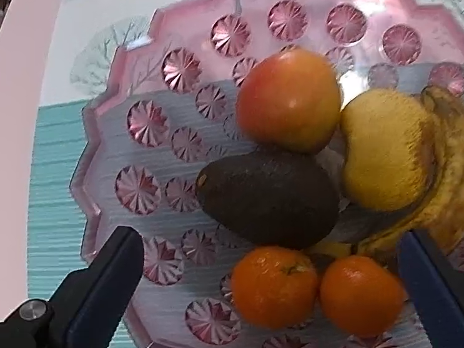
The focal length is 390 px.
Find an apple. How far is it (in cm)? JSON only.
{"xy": [288, 99], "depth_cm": 21.2}
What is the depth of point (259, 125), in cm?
21.9
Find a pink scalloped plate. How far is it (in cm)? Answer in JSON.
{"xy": [169, 59], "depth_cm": 24.0}
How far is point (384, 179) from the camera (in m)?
0.199
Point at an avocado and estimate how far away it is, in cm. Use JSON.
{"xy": [269, 196], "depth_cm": 20.1}
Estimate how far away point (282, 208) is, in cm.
20.0
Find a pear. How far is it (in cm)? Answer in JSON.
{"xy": [385, 152], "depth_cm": 19.7}
